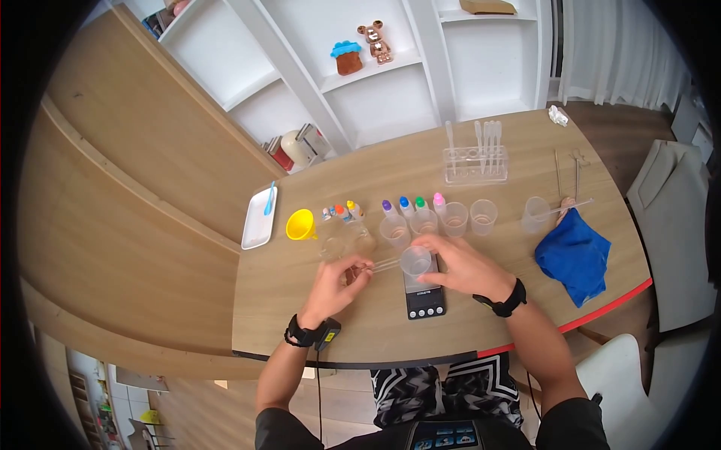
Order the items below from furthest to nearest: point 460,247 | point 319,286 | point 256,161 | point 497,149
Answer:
1. point 256,161
2. point 497,149
3. point 319,286
4. point 460,247

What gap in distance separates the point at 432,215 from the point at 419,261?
0.333 ft

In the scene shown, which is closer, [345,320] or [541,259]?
[541,259]

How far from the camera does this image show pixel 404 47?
1049 mm

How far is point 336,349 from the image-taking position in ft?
1.434

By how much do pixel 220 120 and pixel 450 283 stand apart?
3.734 feet

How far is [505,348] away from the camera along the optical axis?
33.3cm

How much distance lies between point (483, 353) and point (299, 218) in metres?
0.434

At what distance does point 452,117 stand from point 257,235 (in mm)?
1421

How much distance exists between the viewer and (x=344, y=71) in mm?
1141

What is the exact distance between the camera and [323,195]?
646 millimetres

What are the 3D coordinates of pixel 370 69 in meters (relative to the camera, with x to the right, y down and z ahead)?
(-0.004, -0.961, 1.146)

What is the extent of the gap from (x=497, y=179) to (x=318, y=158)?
4.820 feet

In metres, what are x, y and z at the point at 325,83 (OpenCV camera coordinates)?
(-0.287, -0.919, 1.220)

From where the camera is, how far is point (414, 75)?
1.222 m

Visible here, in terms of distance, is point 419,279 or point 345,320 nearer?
point 419,279

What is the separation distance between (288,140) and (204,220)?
110.0 centimetres

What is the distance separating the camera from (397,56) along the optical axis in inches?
43.13

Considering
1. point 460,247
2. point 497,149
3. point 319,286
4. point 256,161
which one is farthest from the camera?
point 256,161

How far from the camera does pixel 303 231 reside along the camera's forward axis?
0.436 meters

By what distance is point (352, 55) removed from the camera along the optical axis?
3.493 feet

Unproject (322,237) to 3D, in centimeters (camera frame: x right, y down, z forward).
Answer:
(-12.2, 2.1, 57.4)

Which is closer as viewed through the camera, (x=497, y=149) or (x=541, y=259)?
(x=541, y=259)
